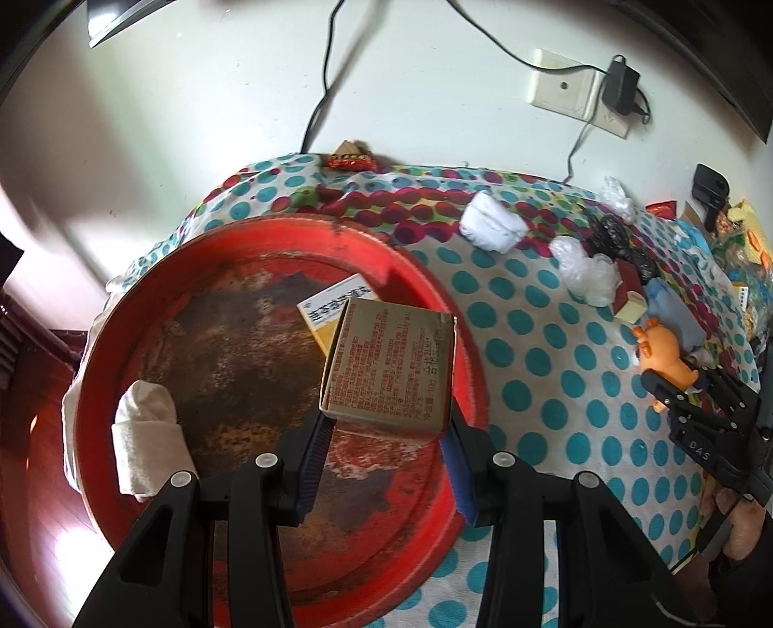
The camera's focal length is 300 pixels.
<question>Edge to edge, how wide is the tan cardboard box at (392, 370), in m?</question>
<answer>Around 0.043 meters.</answer>
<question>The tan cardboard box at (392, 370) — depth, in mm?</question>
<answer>Around 99 millimeters.</answer>
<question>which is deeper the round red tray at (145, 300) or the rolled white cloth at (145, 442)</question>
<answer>The round red tray.</answer>
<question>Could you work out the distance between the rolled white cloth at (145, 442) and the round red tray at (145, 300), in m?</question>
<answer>Around 0.159 meters.</answer>
